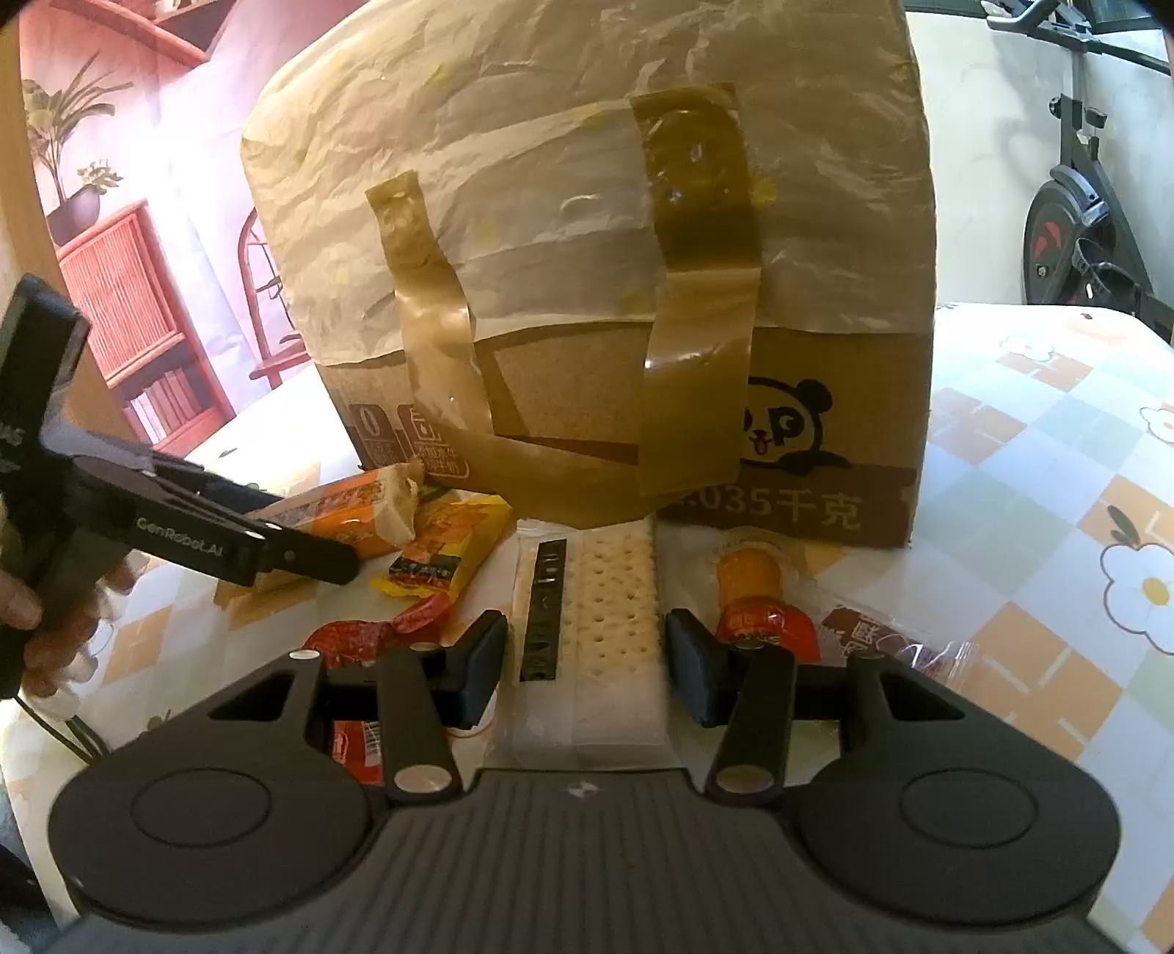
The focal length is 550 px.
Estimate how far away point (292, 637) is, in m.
0.210
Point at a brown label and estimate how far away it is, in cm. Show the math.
Pixel: (442, 461)
Edge pixels: (398, 415), (459, 479)
Span in the image = √((459 - 398)² + (479 - 415)²) = 88 px
Actual span ≈ 4.4 cm
Depth = focal length × actual span / span in the image = 550 × 4.4 / 88 = 27.5 cm
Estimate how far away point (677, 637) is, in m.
0.120
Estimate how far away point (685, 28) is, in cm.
9.9
